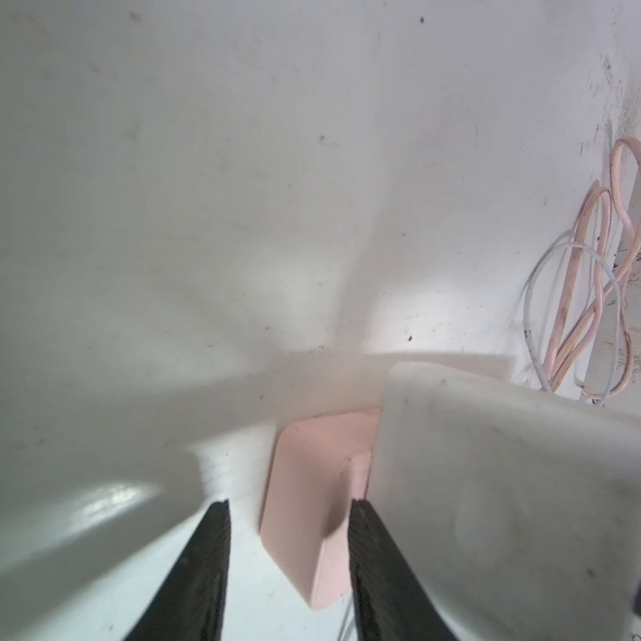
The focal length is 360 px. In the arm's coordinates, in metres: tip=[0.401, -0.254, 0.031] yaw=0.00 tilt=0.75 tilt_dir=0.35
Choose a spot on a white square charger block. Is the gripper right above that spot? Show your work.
White square charger block: pixel (510, 537)
Spot straight below the gripper: (247, 478)
Offset right in the image ~ 0.019 m
Offset up in the image ~ 0.014 m, ignoring height (the point only appears below the landing spot because of the viewpoint)
Image right, in the arm's axes = (cos(yaw), sin(yaw)) = (cos(0.00), sin(0.00)) = (1.000, 0.000)
Image up, in the arm's axes = (-sin(yaw), cos(yaw)) = (0.000, 1.000)
Move = offset right * image right + offset up * image up = 0.019 * (1.000, 0.000) + 0.014 * (0.000, 1.000) = (0.019, 0.014) m
Target = tip + move = (0.401, -0.254) + (0.019, 0.014) = (0.420, -0.240) m
Length of the move = sqrt(0.019**2 + 0.014**2) = 0.024 m
Lined up (within 0.02 m)? 0.024 >= 0.02, so no
